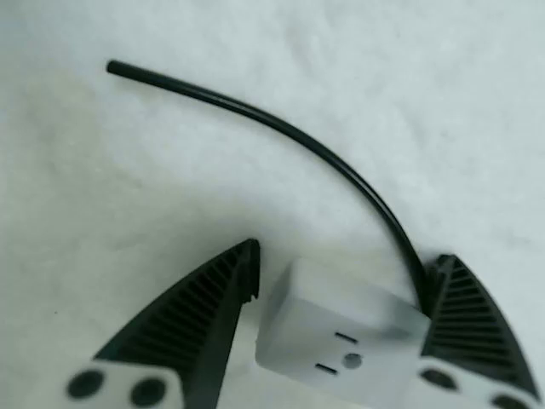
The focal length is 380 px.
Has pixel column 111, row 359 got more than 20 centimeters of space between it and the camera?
no

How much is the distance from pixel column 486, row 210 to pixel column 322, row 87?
~6.0 centimeters

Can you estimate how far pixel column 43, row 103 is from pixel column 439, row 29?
~11.0 centimeters

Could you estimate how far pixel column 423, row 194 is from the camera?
That's 11.2 centimeters.

